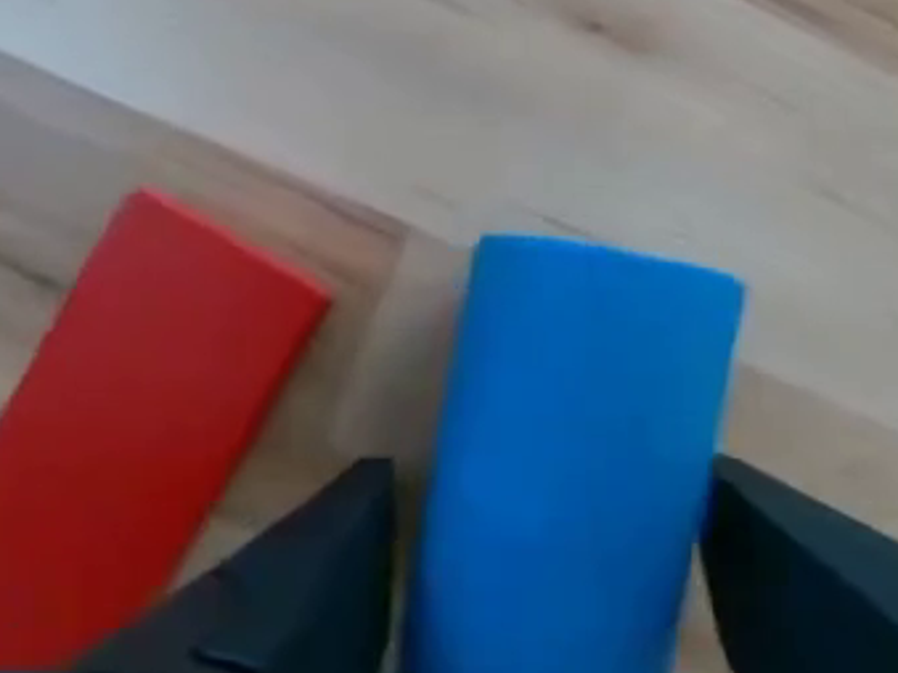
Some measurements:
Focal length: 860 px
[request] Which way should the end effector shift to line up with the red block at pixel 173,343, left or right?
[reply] Left.
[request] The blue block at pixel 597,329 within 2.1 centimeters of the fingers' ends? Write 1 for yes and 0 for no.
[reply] 0
